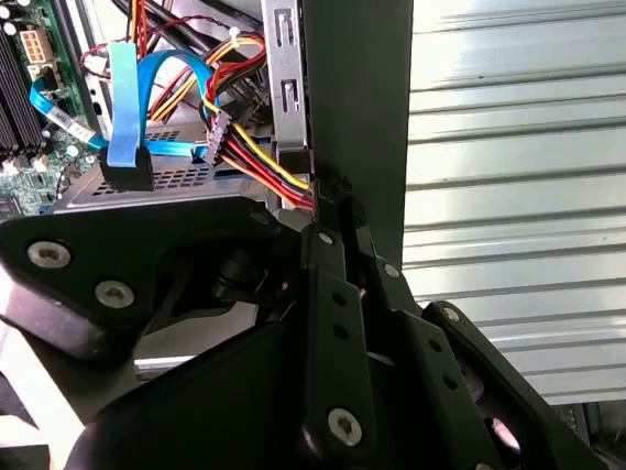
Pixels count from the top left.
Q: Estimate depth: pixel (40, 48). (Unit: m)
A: approximately 0.270 m
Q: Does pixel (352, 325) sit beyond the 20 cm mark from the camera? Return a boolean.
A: false
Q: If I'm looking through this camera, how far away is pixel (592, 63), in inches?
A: approximately 12.7 in
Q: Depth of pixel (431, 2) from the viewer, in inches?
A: approximately 11.7 in
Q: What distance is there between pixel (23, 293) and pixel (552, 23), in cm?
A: approximately 35.8 cm
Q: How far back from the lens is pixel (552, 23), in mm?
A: approximately 308 mm
